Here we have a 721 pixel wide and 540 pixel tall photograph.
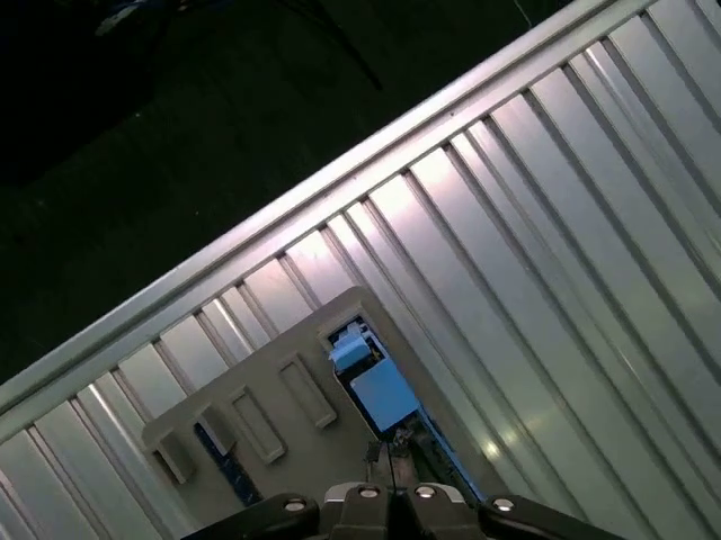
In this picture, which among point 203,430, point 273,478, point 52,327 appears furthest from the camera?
point 52,327

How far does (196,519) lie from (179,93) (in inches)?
42.28

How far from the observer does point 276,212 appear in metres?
0.35

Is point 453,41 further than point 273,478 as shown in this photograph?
Yes

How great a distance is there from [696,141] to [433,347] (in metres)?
0.27

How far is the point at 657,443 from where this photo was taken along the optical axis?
358 mm

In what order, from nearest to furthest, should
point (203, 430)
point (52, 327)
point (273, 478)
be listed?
point (203, 430) → point (273, 478) → point (52, 327)

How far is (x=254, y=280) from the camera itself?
0.35 metres

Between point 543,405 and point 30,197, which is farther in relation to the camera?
point 30,197

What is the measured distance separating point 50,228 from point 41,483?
0.97 m

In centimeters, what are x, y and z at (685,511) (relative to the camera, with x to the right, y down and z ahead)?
(26.4, 19.2, 35.8)

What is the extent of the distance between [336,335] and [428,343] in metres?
0.08

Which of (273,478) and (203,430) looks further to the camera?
(273,478)

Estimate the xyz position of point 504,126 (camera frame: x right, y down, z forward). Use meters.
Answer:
(0.116, -0.120, 0.358)

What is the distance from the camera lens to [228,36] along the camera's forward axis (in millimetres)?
1134

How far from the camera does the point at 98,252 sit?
3.627 feet

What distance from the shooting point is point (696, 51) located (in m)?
0.36

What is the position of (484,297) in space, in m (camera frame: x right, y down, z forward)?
(0.099, 0.018, 0.356)

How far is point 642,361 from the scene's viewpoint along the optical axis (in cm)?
35.8

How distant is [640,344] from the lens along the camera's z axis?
35.8 cm

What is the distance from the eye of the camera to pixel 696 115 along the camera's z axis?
358mm

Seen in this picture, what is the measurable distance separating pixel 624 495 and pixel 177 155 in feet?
3.70

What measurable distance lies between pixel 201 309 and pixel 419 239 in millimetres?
182
